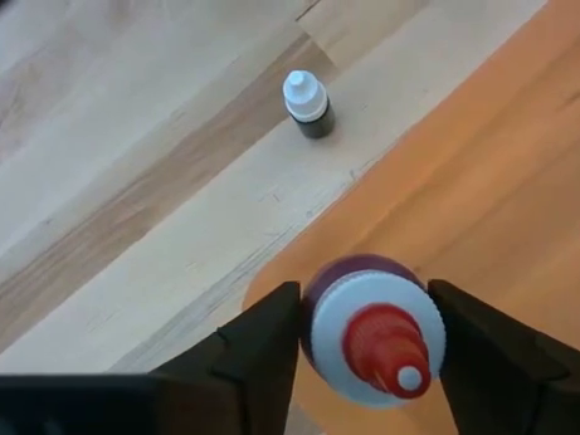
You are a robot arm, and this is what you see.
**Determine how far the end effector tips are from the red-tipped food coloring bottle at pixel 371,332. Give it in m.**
0.033m

